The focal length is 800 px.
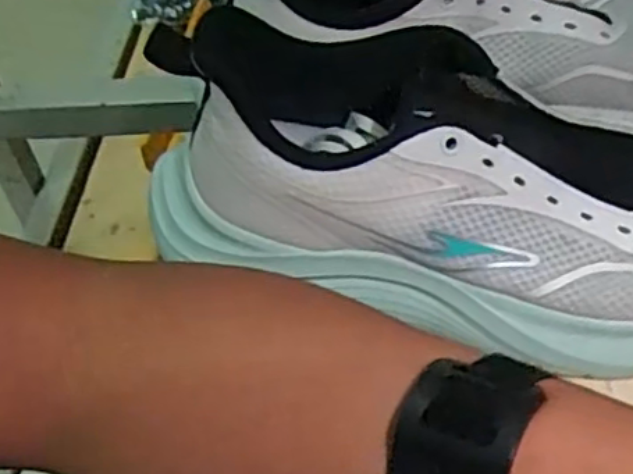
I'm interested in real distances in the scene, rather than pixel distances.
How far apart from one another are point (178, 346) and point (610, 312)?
159 millimetres

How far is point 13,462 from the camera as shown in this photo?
29.9 centimetres

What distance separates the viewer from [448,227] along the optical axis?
0.300m

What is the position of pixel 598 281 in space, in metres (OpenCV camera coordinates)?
(0.109, 0.018, 0.300)

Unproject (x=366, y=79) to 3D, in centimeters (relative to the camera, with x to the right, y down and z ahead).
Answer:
(2.1, -6.4, 32.6)

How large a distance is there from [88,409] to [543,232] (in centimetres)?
17.1

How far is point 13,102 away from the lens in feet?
1.993

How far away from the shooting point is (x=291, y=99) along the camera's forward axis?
1.095 feet

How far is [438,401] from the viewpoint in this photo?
240 millimetres

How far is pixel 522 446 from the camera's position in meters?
0.223

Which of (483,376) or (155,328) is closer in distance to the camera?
(483,376)

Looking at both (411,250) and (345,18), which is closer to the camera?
(411,250)

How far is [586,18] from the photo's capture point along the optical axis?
357mm

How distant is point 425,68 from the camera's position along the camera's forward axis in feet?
1.041

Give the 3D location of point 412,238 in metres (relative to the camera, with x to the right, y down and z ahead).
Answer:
(0.036, 0.001, 0.302)

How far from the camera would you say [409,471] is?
234mm

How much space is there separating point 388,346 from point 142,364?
7.8 cm

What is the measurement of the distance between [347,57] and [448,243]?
89 millimetres

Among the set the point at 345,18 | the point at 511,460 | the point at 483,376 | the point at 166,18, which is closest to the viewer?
the point at 511,460

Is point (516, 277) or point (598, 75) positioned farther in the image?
point (598, 75)

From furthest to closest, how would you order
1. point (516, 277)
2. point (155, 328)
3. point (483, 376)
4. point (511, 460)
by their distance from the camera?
point (516, 277) > point (155, 328) > point (483, 376) > point (511, 460)

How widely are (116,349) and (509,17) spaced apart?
220 mm

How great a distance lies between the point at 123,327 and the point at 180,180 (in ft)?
0.277
